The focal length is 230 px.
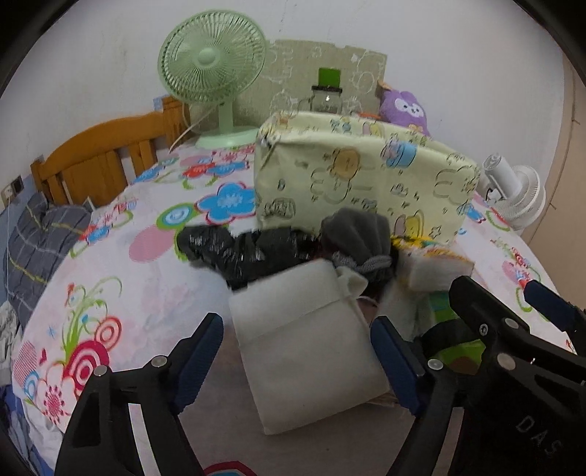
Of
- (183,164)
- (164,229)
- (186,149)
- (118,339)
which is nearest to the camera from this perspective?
(118,339)

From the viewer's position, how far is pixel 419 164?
0.464 ft

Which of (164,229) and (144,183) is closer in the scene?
(164,229)

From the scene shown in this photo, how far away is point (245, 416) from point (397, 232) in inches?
7.19

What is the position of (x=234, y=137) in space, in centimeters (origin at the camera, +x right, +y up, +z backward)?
(-13.6, 26.6, -44.3)

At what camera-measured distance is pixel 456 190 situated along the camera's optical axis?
15.4cm

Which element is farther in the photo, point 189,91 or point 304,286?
point 189,91

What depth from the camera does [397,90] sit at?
47.9cm

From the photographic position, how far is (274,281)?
133 millimetres

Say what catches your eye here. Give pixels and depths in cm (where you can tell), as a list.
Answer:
- black plastic bag (242, 249): 15.5 cm
- pale yellow fabric box (359, 176): 15.0 cm
- white cloth pouch (304, 352): 10.5 cm
- wooden chair (99, 157)
- green desk fan (212, 62)
- green lid (329, 77): 37.9 cm

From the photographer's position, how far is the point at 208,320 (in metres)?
0.101

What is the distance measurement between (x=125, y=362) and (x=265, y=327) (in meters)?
0.108

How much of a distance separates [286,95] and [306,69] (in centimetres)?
9.7

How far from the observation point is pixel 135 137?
501mm

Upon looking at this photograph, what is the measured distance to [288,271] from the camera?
0.135 meters

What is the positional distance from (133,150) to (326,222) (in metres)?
0.743

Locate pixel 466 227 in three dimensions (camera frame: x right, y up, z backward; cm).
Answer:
(23.8, 4.0, -24.7)

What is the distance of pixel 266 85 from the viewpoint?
483mm
